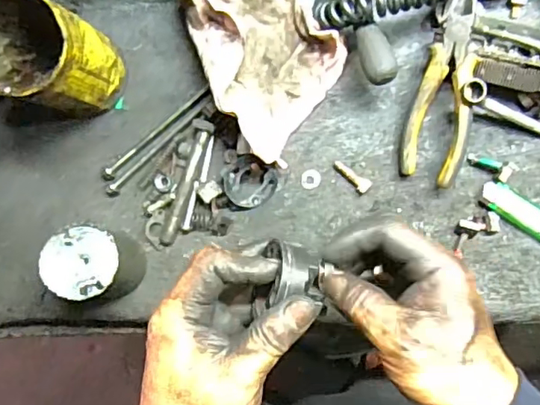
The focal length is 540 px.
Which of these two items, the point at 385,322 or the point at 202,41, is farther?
the point at 202,41

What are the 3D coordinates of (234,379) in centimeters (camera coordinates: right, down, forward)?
(-1.8, 9.6, 29.5)

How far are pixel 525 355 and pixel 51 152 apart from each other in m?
1.183

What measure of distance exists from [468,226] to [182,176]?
252 mm

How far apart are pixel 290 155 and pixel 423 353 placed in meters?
0.245

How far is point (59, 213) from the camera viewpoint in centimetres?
50.3

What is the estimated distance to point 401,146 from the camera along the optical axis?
465 millimetres

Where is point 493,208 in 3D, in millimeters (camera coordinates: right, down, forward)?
(197, 5, 455)

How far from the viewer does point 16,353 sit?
122.6 centimetres

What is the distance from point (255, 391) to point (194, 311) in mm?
56

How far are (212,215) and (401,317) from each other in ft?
0.755

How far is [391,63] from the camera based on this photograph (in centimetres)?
42.1

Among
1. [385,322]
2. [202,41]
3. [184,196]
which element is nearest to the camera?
[385,322]

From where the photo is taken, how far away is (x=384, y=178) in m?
0.475

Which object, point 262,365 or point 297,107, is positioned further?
point 297,107

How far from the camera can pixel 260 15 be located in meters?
0.473

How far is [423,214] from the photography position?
0.469 meters

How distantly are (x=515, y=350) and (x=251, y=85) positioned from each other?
112.5 centimetres

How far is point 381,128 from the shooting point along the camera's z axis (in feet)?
1.560

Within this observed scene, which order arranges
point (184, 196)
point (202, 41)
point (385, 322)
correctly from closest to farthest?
point (385, 322)
point (202, 41)
point (184, 196)

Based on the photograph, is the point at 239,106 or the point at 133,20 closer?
the point at 239,106

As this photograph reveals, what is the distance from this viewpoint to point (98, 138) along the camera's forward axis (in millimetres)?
504

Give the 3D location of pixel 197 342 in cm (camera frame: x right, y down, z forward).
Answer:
(-3.9, 7.9, 30.8)
